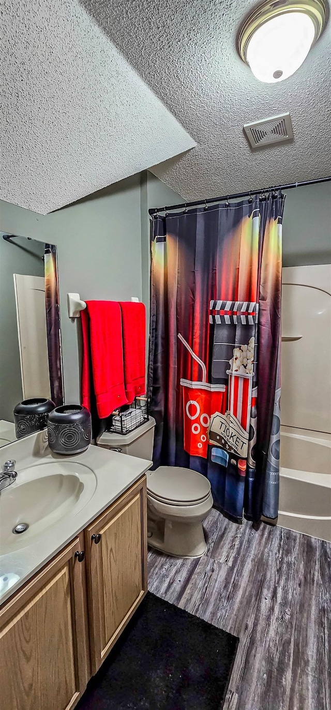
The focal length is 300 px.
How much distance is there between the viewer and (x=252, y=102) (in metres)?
1.31

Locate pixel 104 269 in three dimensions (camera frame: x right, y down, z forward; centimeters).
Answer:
(-39, -55, 189)

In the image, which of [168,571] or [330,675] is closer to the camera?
[330,675]

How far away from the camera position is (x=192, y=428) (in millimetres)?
2158

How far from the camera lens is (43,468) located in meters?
1.31

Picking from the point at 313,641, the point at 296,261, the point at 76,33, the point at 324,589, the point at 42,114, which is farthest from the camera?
the point at 296,261

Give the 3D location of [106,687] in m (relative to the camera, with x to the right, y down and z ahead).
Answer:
(-0.23, 1.28, 1.14)

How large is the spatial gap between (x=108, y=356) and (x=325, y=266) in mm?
1730

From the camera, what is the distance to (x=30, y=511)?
1.17m

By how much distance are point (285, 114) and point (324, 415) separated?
196 centimetres

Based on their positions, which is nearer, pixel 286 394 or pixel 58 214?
pixel 58 214

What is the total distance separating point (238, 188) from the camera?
7.20 feet

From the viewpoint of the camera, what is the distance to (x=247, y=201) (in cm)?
179

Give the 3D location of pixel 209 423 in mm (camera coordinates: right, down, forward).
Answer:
(311, 482, 2086)

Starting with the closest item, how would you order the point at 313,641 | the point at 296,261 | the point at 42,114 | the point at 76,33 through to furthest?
the point at 76,33 → the point at 42,114 → the point at 313,641 → the point at 296,261

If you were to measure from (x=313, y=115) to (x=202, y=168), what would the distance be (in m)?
0.66

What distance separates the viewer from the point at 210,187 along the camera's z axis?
2166 millimetres

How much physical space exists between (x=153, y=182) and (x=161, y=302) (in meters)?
0.94

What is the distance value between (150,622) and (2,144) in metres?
2.12

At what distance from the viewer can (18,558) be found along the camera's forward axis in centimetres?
83

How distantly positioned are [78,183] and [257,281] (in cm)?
113

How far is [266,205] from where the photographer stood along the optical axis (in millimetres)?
1761
